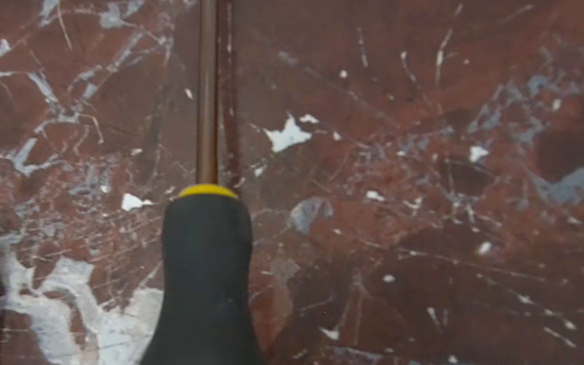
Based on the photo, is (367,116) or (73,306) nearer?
(73,306)

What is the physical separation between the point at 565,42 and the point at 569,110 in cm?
1.9

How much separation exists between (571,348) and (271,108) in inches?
3.87

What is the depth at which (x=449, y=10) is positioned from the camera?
0.515ft

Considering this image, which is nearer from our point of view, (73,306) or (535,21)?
(73,306)

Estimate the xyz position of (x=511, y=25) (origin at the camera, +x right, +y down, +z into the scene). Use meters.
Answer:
(0.059, -0.040, 0.156)

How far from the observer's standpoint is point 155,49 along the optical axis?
0.150m

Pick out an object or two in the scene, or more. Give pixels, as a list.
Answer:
- screwdriver (204, 331)

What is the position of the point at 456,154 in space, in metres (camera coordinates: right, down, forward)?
(0.043, -0.006, 0.144)

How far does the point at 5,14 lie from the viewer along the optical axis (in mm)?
152

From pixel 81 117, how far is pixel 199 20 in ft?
0.156

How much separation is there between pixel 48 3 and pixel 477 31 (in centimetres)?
13.5

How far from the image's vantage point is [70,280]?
0.128 metres

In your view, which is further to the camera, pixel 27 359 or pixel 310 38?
pixel 310 38

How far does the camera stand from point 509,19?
0.157 metres

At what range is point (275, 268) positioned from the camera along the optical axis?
13.3 centimetres

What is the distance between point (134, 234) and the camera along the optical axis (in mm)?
133

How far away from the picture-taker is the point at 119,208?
0.135 m
